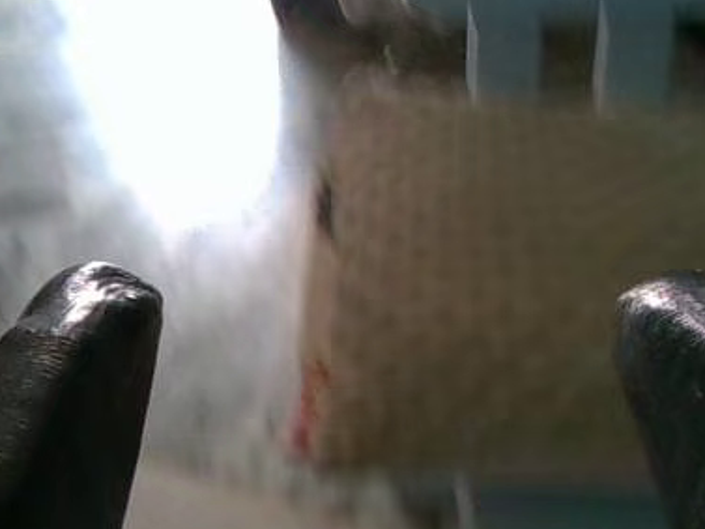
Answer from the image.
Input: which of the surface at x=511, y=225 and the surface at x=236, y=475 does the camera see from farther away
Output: the surface at x=236, y=475
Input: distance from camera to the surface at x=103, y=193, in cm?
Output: 114.2cm
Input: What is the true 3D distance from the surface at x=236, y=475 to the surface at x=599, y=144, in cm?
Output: 50.3cm
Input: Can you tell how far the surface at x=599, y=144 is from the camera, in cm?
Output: 42.7cm
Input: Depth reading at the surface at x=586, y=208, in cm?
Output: 37.7cm
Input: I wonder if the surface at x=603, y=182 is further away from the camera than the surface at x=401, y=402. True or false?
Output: true
